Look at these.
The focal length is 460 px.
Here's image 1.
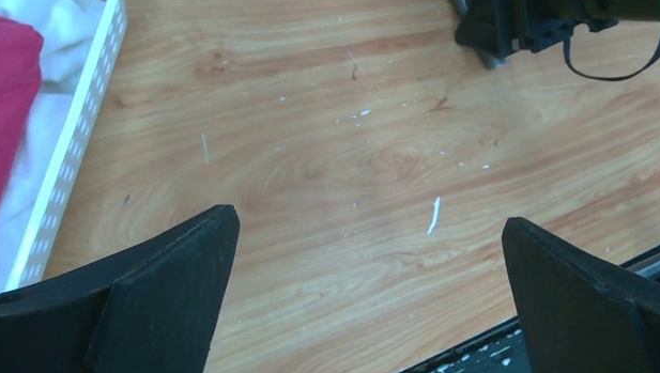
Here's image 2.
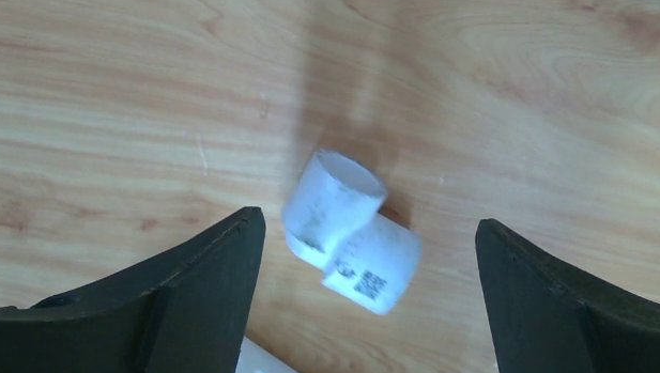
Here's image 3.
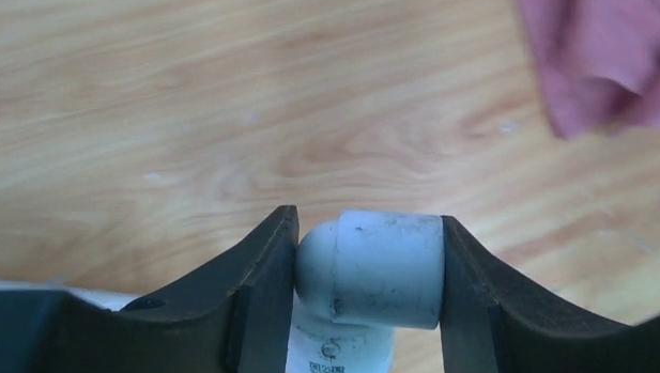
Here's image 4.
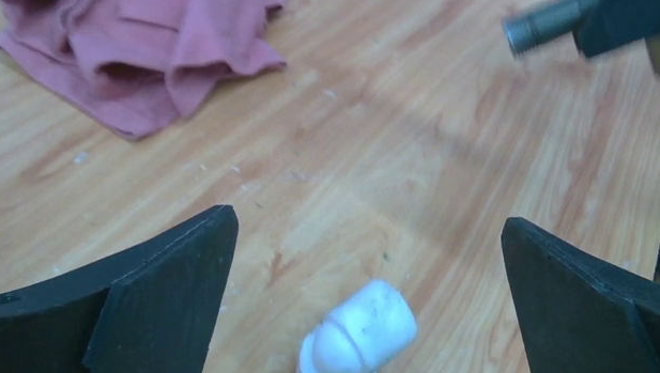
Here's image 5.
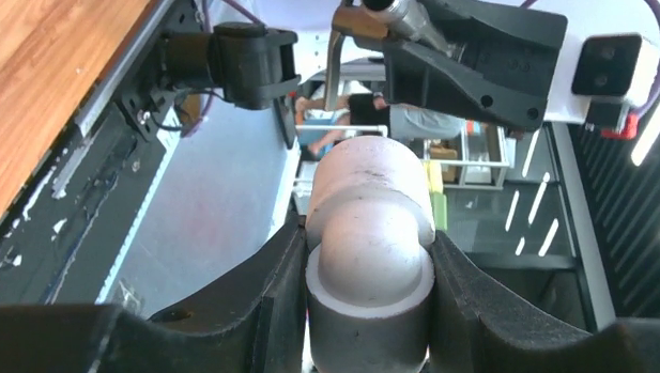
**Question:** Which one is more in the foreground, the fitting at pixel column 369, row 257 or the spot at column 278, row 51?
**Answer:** The fitting at pixel column 369, row 257 is the nearer one.

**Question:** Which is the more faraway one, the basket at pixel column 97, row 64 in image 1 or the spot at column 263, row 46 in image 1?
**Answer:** The spot at column 263, row 46 in image 1 lies farther out.

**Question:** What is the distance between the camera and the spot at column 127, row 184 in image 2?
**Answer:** I'd say 0.220 meters.

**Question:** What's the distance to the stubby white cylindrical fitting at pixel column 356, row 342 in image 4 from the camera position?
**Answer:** Close to 0.193 meters.

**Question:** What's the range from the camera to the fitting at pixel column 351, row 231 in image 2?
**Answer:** It's 0.174 meters away.

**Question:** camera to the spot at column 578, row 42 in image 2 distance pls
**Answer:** About 0.169 meters.

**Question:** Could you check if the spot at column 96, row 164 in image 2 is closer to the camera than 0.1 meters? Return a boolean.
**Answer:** False

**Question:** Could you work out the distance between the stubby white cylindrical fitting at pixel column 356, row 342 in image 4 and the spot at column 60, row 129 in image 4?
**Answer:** About 0.250 meters, straight-line.

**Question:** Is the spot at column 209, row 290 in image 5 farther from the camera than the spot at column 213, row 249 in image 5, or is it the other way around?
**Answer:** The spot at column 213, row 249 in image 5 is the more distant one.

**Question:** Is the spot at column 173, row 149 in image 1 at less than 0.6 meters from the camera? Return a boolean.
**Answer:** True

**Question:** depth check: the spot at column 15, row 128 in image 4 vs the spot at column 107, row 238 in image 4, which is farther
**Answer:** The farther one is the spot at column 15, row 128 in image 4.

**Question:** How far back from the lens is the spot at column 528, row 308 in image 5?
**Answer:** The depth is 0.076 meters.

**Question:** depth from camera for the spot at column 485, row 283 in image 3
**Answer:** Roughly 0.088 meters.

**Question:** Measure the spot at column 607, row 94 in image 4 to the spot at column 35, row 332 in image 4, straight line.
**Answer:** Close to 0.471 meters.

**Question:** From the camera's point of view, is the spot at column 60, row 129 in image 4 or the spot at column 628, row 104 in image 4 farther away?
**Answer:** The spot at column 628, row 104 in image 4, I'd say.

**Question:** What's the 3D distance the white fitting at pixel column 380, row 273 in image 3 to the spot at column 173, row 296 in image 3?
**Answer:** Looks like 0.057 meters.

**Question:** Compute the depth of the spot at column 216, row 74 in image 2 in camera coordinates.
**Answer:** 0.194 meters from the camera.

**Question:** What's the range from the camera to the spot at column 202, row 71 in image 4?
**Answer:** Close to 0.330 meters.

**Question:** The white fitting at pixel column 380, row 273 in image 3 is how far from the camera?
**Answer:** I'd estimate 0.123 meters.

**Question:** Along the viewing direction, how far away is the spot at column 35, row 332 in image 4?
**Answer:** Somewhere near 0.067 meters.

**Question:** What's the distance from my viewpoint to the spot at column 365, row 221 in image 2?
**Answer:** 0.175 meters from the camera.

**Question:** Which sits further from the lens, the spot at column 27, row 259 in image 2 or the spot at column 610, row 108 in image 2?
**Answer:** The spot at column 27, row 259 in image 2 is the farther one.

